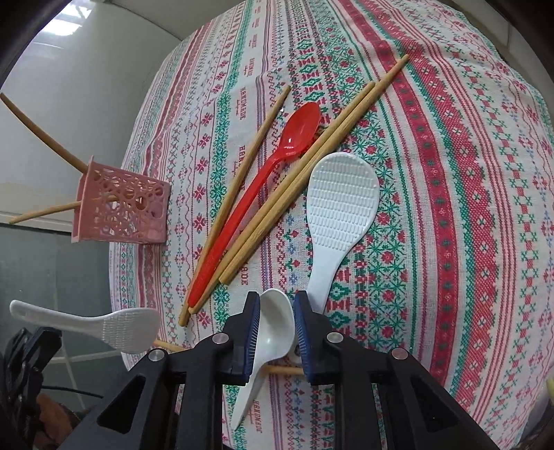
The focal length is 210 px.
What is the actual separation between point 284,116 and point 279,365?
7.49 inches

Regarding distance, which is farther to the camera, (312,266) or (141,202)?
(141,202)

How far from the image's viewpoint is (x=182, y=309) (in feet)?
0.592

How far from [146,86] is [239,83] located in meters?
0.664

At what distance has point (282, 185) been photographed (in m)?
0.138

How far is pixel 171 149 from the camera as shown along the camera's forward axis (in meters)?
0.222

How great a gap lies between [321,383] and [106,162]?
693mm

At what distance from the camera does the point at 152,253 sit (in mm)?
223

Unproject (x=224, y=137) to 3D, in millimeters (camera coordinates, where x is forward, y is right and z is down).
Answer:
(177, -50, -98)

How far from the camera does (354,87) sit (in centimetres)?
12.1

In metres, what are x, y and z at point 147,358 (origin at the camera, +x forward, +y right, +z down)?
(0.062, -0.051, 0.045)

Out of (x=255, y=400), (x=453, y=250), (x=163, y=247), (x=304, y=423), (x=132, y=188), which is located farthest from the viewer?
(x=163, y=247)

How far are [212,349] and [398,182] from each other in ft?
0.420

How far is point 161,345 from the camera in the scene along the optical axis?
20.3 cm

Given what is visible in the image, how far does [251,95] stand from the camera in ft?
0.544

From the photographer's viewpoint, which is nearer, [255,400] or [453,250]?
[453,250]

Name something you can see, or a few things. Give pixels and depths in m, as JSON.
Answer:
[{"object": "single bamboo chopstick", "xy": [236, 187], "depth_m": 0.161}, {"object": "red plastic spoon", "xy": [274, 163], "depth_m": 0.137}, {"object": "white soup spoon", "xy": [274, 322], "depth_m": 0.141}]

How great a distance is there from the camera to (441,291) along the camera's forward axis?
0.093 meters
